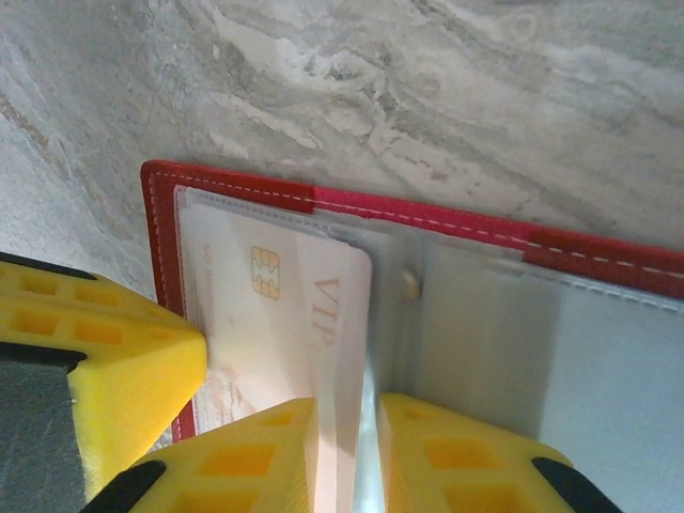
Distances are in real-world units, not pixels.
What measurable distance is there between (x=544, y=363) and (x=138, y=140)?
0.393 ft

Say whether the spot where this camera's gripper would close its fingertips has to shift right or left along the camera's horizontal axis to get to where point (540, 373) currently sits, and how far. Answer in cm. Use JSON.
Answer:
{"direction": "right", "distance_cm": 3.2}

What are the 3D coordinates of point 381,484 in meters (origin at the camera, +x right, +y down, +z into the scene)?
(0.009, 0.054, 0.099)

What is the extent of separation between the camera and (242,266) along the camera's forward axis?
0.343ft

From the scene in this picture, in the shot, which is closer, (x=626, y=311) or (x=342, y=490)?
(x=626, y=311)

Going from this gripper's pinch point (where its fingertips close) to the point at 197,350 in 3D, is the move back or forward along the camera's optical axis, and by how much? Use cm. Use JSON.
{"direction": "forward", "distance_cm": 1.8}

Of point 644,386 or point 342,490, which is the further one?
point 342,490

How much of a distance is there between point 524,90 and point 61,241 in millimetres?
181

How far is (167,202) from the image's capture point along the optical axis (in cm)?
11.6

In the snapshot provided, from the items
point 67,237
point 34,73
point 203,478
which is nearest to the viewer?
point 203,478

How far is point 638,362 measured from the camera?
6.1cm

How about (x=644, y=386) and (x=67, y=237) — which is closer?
(x=644, y=386)

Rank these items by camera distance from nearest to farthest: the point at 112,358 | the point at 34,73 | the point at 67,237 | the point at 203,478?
the point at 203,478 < the point at 112,358 < the point at 34,73 < the point at 67,237

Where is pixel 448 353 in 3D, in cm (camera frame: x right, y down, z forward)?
(2.0, 1.9, 8.1)

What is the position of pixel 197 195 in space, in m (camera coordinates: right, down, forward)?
(-0.038, -0.016, 0.107)

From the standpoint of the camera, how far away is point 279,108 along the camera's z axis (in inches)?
3.56

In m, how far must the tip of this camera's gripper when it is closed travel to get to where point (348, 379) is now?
0.008

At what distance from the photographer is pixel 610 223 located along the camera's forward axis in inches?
2.46

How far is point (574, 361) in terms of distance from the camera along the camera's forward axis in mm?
66

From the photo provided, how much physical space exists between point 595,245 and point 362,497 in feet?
0.26

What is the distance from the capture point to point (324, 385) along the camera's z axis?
100mm

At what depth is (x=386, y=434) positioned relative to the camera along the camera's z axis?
79mm

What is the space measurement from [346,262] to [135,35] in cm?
8.5

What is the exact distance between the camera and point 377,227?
0.08 metres

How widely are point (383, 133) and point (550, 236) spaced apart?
3.5 cm

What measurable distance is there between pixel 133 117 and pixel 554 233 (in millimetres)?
115

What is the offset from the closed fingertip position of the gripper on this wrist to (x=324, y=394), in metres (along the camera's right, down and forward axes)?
(-0.006, -0.002, 0.007)
